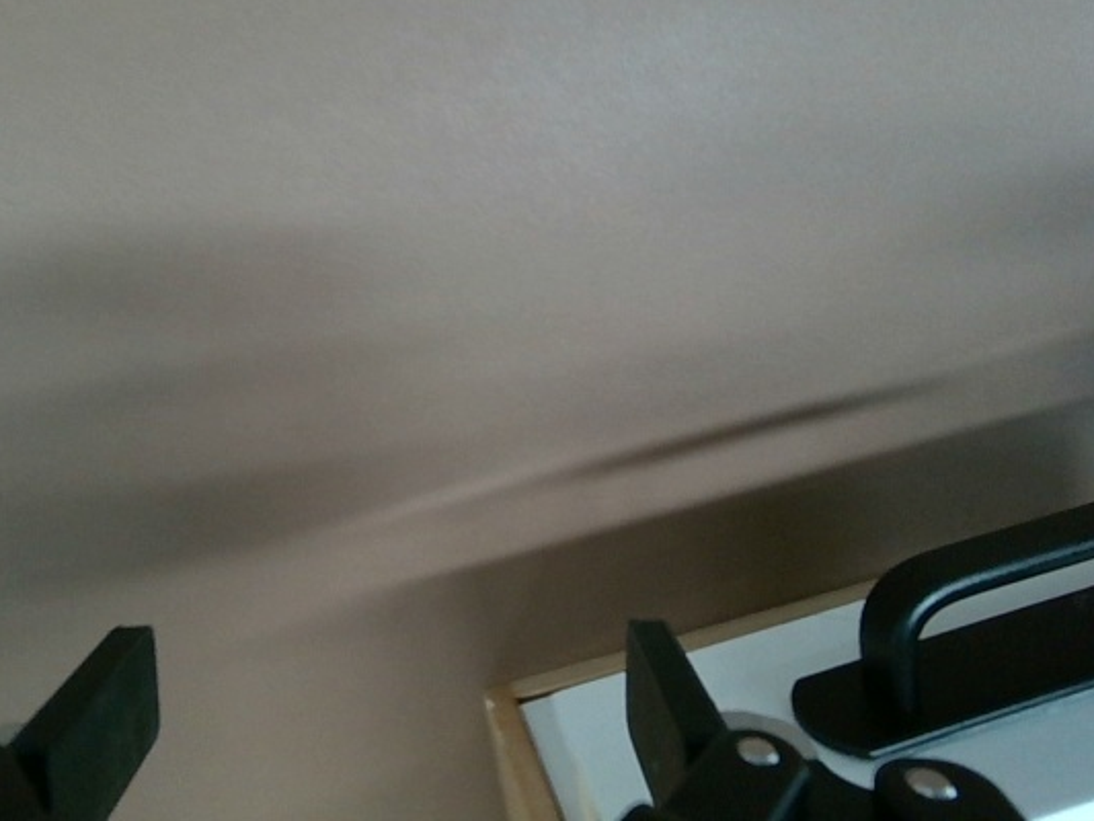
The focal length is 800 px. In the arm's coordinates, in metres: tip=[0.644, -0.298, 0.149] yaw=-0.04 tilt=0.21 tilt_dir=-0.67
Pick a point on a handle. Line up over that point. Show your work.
Handle: pixel (996, 627)
Where the gripper would land: (352, 418)
Offset right in the picture ≈ 0.177 m
Offset up in the picture ≈ -0.038 m
Picture right, in the arm's axes = (cos(yaw), sin(yaw)) = (cos(-0.04), sin(-0.04)) = (0.999, -0.040)
Picture up, in the arm's axes = (-sin(yaw), cos(yaw)) = (0.040, 0.999)
Move = offset right · picture right + offset up · picture up = 0.177 · (0.999, -0.040) + (-0.038) · (0.040, 0.999) = (0.175, -0.045) m
Goal = tip + move = (0.644, -0.298) + (0.175, -0.045) = (0.819, -0.343) m
Distance to move = √(0.175² + (-0.045)²) = 0.181 m
Already lined up (within 0.02 m)? 0.181 ≥ 0.02, so no
